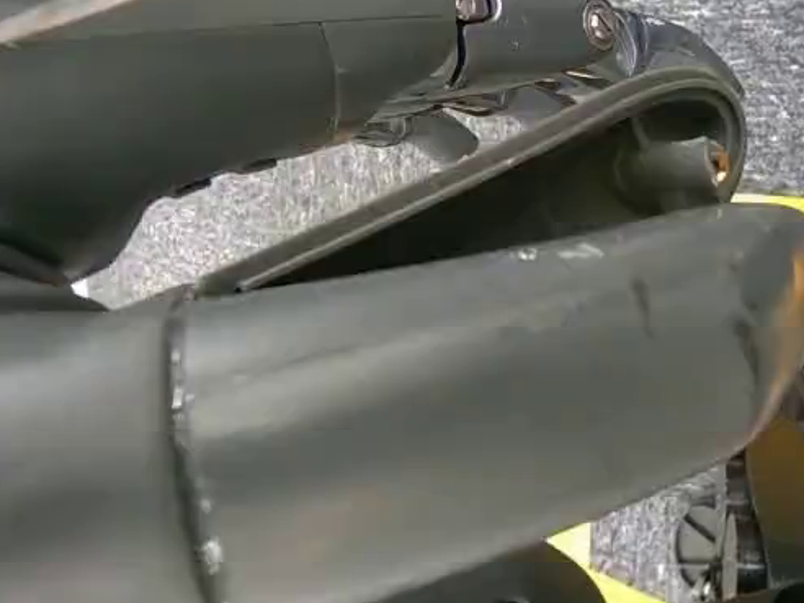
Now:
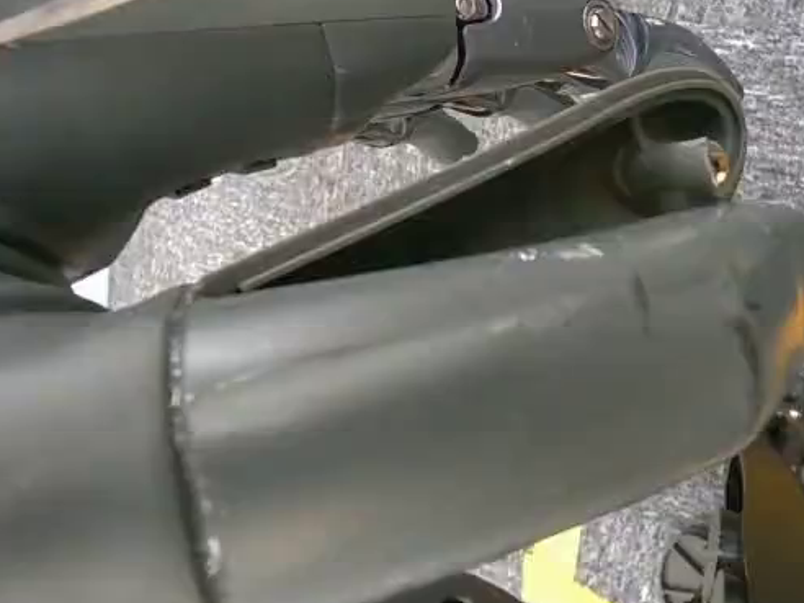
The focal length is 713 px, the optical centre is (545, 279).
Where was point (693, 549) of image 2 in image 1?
[704, 519]
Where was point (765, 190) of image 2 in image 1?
hidden
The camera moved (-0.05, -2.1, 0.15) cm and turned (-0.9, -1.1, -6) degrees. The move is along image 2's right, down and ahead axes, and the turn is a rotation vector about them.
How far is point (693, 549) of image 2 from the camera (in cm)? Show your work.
In image 1: (704, 519)
Lens distortion: small
Without the rotation = (704, 519) rotated by (0.9, 1.1, 6) degrees = (692, 524)
Shift in y = 524 − 549 = -25 px
Pixels from centre = 524 − 279 = 245 px
Depth = (focal length × move down − pixels from centre × move ahead) / shift = (713 × (-2.1) − 245 × 0.15) / (-25) = (-1497.3 − 36.75) / (-25) = -1534.05 / (-25) = 61.4 cm
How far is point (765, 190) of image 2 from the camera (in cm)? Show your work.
In image 1: hidden, so can't triangulate
Depth ≈ 54.4 cm
